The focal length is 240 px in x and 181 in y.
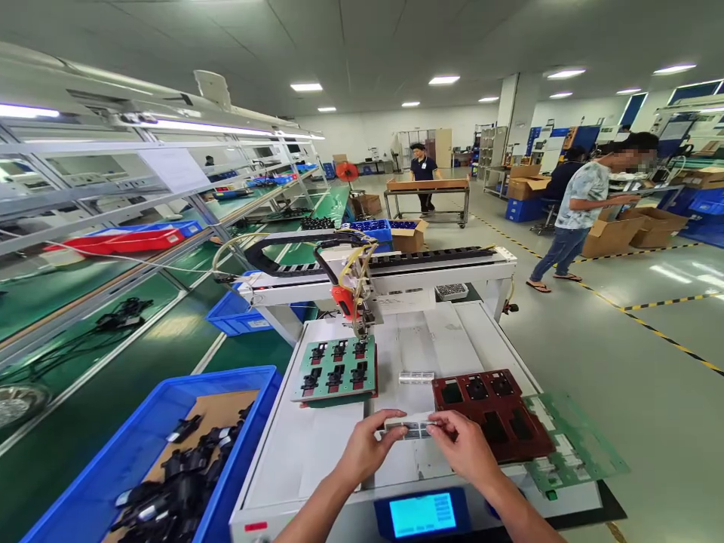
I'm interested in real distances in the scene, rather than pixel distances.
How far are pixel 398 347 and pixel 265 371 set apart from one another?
1.429 ft

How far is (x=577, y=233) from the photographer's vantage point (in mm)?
1632

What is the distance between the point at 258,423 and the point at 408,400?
0.437m

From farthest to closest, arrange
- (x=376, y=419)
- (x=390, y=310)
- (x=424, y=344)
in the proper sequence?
(x=390, y=310) → (x=424, y=344) → (x=376, y=419)

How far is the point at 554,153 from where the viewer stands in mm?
3158

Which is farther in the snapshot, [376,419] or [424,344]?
[424,344]

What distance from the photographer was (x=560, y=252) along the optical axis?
5.612 ft

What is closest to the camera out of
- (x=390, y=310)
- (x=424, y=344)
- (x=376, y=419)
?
(x=376, y=419)

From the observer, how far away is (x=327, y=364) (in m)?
0.696

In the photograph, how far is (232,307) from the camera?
135.9 centimetres

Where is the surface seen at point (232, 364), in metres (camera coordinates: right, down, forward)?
(-0.554, 0.549, 1.208)

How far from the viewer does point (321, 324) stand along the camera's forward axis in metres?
1.046

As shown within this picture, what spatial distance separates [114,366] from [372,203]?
4207 millimetres

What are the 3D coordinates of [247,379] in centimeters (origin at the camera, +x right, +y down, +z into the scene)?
(-38.0, 49.8, 92.6)

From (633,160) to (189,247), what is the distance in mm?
2663

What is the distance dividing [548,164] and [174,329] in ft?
16.198

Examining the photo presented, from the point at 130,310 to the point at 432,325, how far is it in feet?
6.400

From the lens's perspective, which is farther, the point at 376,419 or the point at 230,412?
the point at 230,412

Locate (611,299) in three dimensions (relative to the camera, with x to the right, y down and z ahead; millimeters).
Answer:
(2334, 354, 1769)

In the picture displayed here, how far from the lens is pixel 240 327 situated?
129.6 cm

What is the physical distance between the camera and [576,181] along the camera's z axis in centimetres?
126.7

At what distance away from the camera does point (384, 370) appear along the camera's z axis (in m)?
0.749
